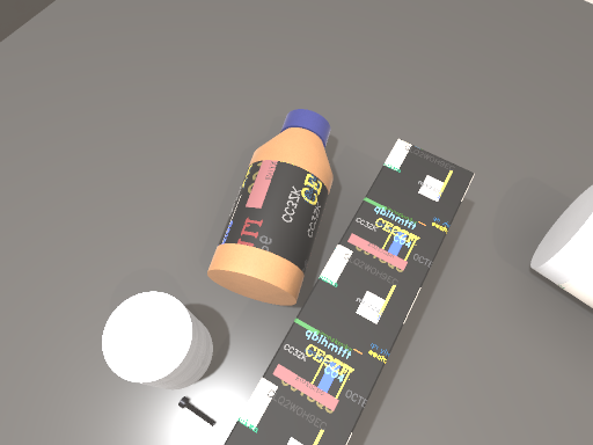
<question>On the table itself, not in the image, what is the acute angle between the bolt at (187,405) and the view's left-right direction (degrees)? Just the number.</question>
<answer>32</answer>
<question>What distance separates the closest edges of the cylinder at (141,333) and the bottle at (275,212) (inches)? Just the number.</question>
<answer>0.8</answer>
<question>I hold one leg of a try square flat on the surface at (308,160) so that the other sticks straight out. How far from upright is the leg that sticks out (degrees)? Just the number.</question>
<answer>26</answer>
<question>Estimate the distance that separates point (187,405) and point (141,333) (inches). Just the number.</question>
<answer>2.4</answer>
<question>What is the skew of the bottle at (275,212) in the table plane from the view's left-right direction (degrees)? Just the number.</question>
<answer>73</answer>
